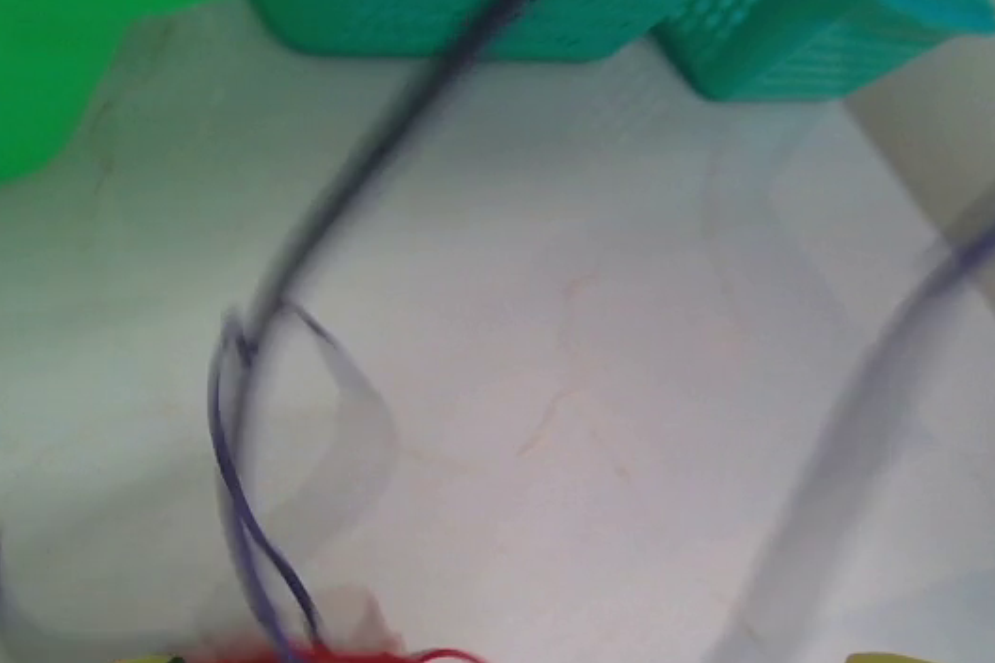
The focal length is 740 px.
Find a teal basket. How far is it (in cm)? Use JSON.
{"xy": [769, 32], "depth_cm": 37.5}
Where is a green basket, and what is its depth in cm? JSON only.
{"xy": [2, 46], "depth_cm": 13.3}
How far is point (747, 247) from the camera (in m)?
0.382
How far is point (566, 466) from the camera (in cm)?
24.9
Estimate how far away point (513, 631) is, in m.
0.210
